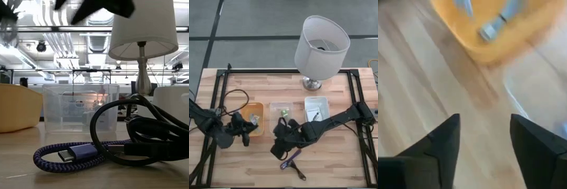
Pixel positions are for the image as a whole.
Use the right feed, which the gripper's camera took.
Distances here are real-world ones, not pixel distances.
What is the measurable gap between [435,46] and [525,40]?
0.162 metres

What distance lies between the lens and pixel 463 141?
0.885ft

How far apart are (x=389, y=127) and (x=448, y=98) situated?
0.375ft

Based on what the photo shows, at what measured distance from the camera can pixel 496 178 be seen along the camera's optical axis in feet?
0.815

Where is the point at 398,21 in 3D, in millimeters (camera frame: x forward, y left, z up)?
(354, 154, 152)

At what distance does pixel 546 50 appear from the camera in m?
0.289

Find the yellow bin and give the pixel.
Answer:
(481, 50)

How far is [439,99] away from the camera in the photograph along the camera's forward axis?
11.57 inches

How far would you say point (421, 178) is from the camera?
42mm

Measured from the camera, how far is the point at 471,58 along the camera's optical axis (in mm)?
305

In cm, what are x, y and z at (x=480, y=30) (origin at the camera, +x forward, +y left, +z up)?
(31.5, -1.4, 11.8)

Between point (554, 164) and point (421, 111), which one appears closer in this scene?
point (554, 164)

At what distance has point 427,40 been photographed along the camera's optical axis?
0.330m

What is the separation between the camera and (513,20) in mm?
312

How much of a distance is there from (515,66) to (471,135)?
0.443 ft

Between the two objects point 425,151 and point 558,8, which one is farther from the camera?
point 558,8

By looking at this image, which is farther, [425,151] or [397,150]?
[397,150]

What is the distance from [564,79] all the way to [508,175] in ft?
0.566
